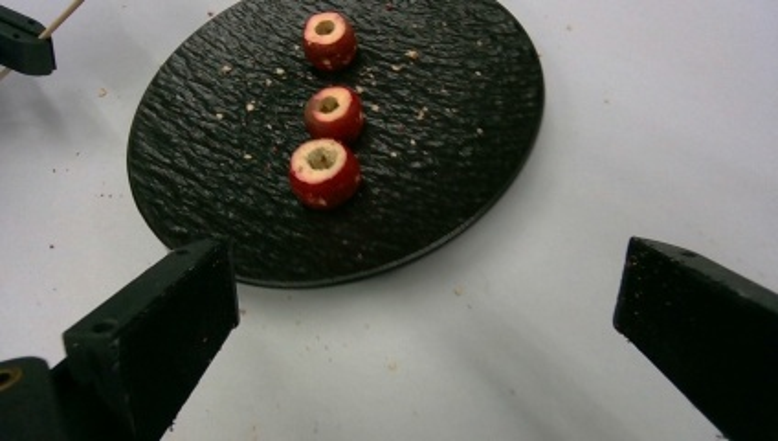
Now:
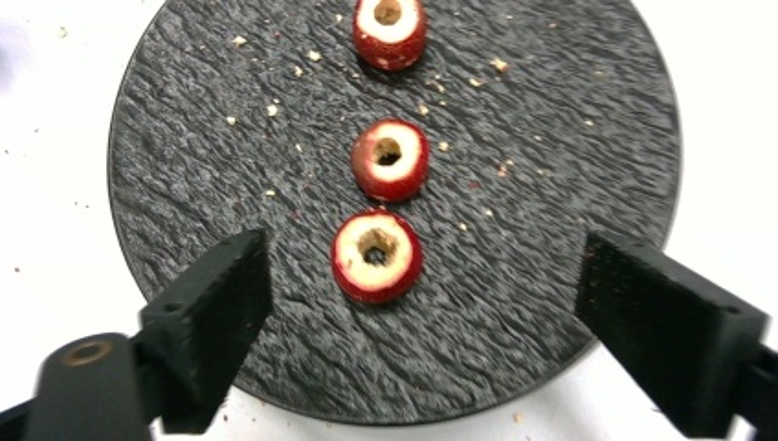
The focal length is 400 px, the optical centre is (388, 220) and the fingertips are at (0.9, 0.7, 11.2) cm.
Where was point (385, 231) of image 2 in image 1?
[327, 149]
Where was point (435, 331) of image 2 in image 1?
[374, 219]
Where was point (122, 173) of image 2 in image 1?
[138, 152]
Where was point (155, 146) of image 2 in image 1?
[163, 136]
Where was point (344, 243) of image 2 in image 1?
[296, 158]
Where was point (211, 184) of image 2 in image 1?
[204, 156]
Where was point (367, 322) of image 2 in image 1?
[319, 224]
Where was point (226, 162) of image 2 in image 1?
[215, 142]
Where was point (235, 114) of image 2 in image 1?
[223, 112]
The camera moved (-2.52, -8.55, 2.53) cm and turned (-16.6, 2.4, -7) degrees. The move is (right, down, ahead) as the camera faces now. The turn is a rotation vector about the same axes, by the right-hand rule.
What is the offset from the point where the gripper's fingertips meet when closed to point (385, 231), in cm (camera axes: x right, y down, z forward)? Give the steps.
In image 1: (327, 149)
Lens distortion: small
Corrected for the turn = (327, 149) rotated by (16.6, -2.4, 7) degrees = (320, 9)
Disparity in y = 9 − 231 = -222 px
Pixels from centre = 9 − 220 = -211 px
Depth = (focal length × move down − pixels from centre × move ahead) ÷ disparity = (400 × (-8.55) − (-211) × 2.53) ÷ (-222) = (-3420 − (-533.83)) ÷ (-222) = -2886.17 ÷ (-222) = 13.0 cm
Right of the camera = (x − centre x) × depth ÷ focal length = (385 − 388) × 13.0 ÷ 400 = -0.1 cm
Down from the camera = (y − centre y) × depth ÷ focal length = (231 − 220) × 13.0 ÷ 400 = 0.4 cm
From the fingertips = (right, down, depth) − fingertips = (-0.1, 0.4, 13.0) − (0.9, 0.7, 11.2) = (-1.0, -0.3, 1.8) cm
Would closing now pinch that exact spot? no
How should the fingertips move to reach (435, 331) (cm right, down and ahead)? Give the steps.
In image 1: (374, 219)
Lens distortion: small
Corrected for the turn = (374, 219) rotated by (16.6, -2.4, 7) degrees = (364, 97)
Disparity in y = 97 − 331 = -234 px
Pixels from centre = 97 − 220 = -123 px
Depth = (focal length × move down − pixels from centre × move ahead) ÷ disparity = (400 × (-8.55) − (-123) × 2.53) ÷ (-234) = (-3420 − (-311.19)) ÷ (-234) = -3108.81 ÷ (-234) = 13.3 cm
Right of the camera = (x − centre x) × depth ÷ focal length = (435 − 388) × 13.3 ÷ 400 = 1.6 cm
Down from the camera = (y − centre y) × depth ÷ focal length = (331 − 220) × 13.3 ÷ 400 = 3.7 cm
From the fingertips = (right, down, depth) − fingertips = (1.6, 3.7, 13.3) − (0.9, 0.7, 11.2) = (0.7, 3.0, 2.1) cm
Would closing now pinch that exact spot? no
